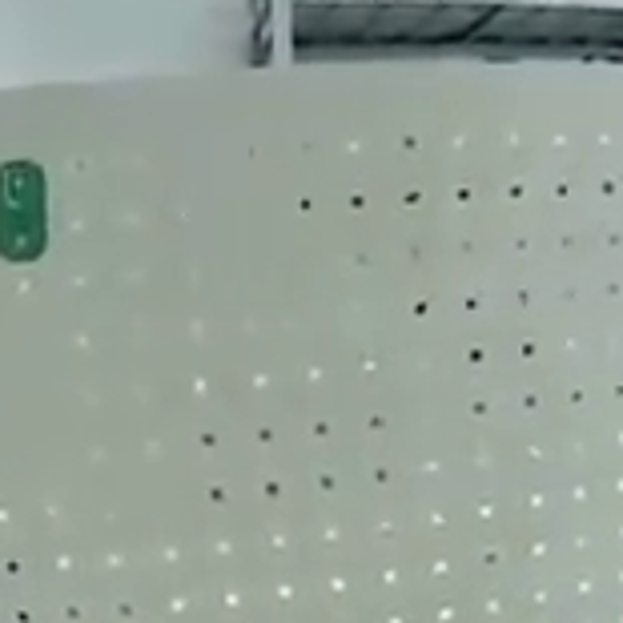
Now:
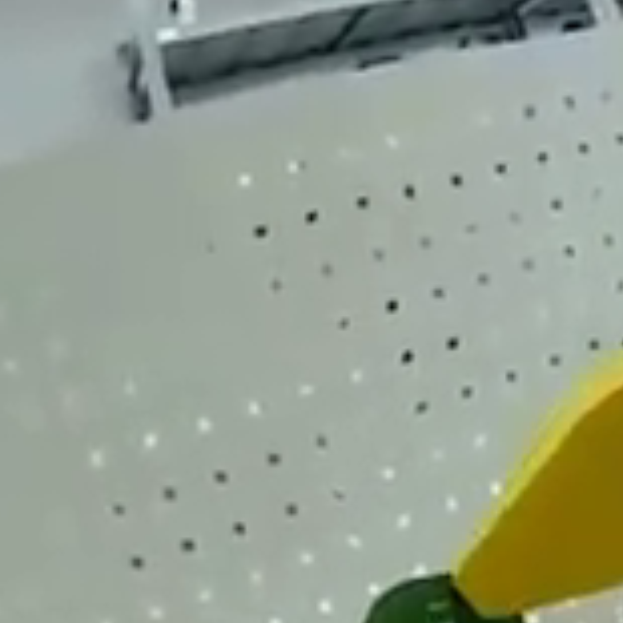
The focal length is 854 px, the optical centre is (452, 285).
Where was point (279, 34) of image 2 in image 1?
[410, 14]
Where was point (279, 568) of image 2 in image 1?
[352, 531]
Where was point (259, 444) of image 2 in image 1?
[362, 404]
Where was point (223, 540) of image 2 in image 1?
[305, 491]
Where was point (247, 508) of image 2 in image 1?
[336, 465]
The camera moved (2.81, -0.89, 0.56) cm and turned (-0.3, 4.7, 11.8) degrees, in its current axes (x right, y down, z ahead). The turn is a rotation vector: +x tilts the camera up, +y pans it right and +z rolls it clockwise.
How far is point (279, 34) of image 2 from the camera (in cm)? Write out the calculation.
Match in image 1: (410, 14)
Lens distortion: too large to triangulate
Estimated depth ≈ 252.5 cm
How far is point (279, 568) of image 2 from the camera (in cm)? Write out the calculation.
Match in image 1: (352, 531)
Lens distortion: too large to triangulate
Estimated depth ≈ 38.4 cm
